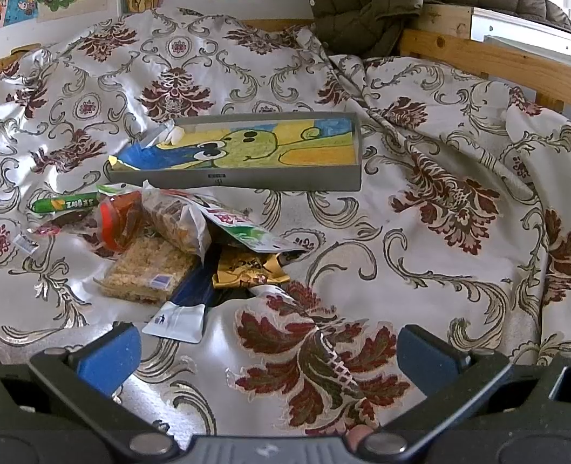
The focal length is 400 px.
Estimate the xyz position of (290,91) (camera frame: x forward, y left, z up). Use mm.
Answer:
(843, -13, 308)

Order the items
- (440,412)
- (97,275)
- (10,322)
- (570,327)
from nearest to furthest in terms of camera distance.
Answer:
1. (440,412)
2. (570,327)
3. (10,322)
4. (97,275)

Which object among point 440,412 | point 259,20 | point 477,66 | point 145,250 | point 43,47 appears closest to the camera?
point 440,412

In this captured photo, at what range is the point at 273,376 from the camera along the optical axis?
26.0 centimetres

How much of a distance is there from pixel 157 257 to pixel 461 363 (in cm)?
34.2

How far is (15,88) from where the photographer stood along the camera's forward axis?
29.71 inches

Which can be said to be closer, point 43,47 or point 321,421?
point 321,421

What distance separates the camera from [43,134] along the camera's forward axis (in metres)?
0.695

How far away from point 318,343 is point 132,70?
78.7cm

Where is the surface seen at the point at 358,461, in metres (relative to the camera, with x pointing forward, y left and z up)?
(0.052, -0.011, -0.034)

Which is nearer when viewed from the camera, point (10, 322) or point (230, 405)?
point (230, 405)

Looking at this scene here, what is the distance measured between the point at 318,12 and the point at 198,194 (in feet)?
2.673

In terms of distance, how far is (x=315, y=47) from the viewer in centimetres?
101.0

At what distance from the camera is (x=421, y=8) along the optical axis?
78.8 cm

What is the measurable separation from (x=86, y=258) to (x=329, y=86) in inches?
26.25

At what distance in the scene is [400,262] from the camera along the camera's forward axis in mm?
379

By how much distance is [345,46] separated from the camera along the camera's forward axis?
0.983 m

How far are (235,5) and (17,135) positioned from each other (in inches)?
35.45

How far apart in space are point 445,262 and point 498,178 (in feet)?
0.512

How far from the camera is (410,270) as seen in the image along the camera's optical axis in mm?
372

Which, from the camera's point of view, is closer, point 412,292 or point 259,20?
point 412,292

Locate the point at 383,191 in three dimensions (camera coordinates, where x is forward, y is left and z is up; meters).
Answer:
(0.501, -0.125, 0.051)

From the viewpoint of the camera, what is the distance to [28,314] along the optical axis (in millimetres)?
289
